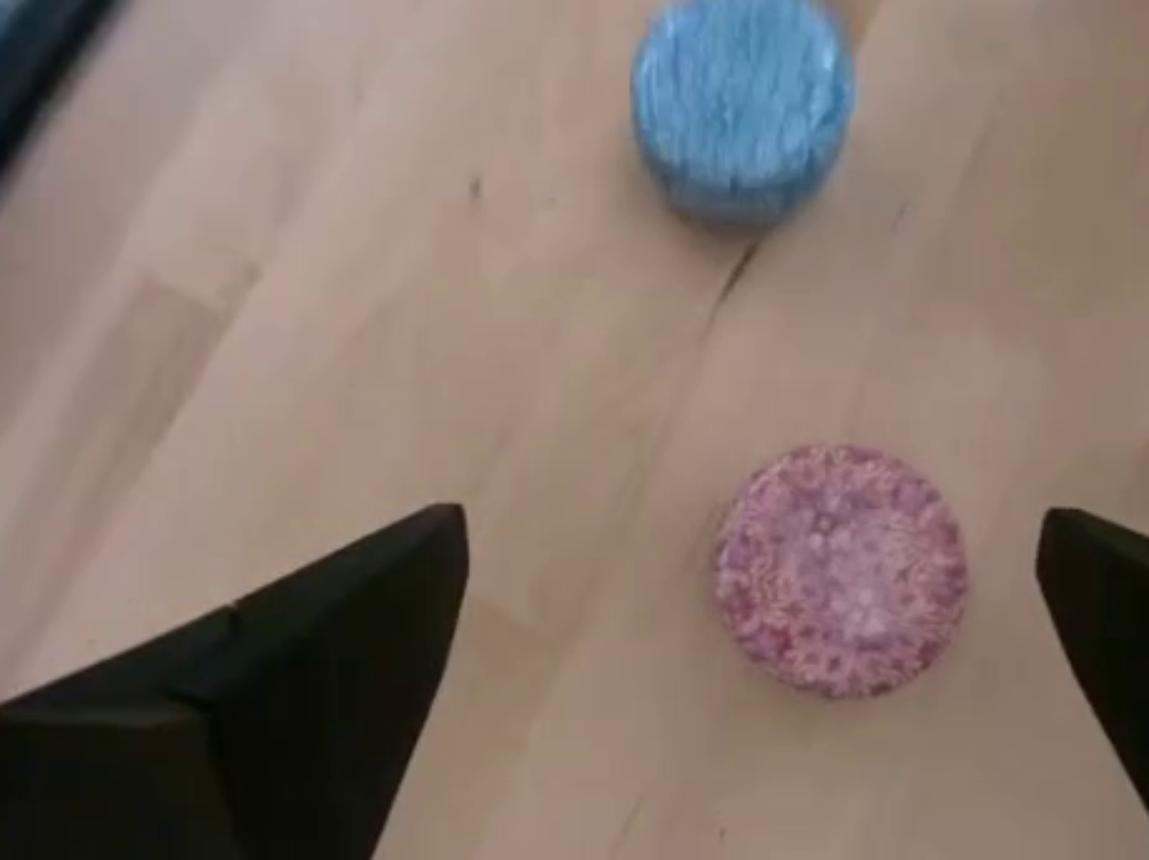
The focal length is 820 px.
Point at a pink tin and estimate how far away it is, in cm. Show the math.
Pixel: (841, 567)
Endpoints: (728, 513), (954, 626)
Size in the image = sqrt((954 - 728)^2 + (626 - 513)^2) = 253 px
Physical size: about 6.1 cm
Distance = focal length * physical size / size in the image = 820 * 6.1 / 253 = 19.8 cm
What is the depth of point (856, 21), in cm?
26.8
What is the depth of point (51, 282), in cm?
25.9
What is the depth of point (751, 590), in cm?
19.8
